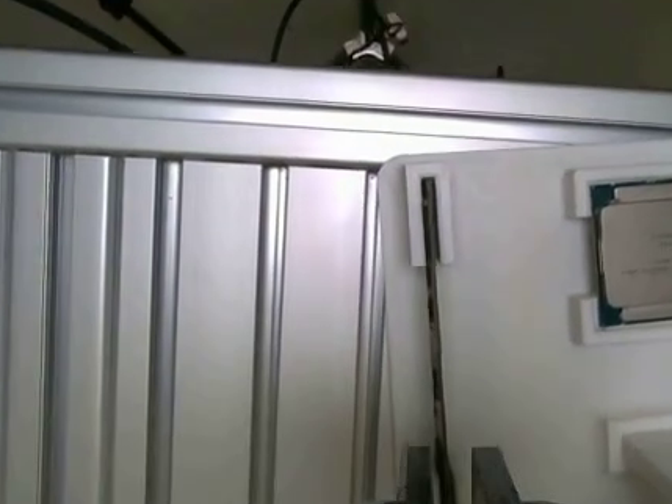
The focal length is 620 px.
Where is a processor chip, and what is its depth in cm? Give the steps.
Position in the image: (653, 224)
Opposite edges: (649, 182), (660, 319)
Apparent size = √((660 - 649)² + (319 - 182)²) = 137 px
True size ≈ 5.0 cm
Depth = focal length × true size / apparent size = 620 × 5.0 / 137 = 22.6 cm
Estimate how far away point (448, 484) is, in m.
0.223
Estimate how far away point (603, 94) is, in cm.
24.1
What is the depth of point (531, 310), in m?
0.233
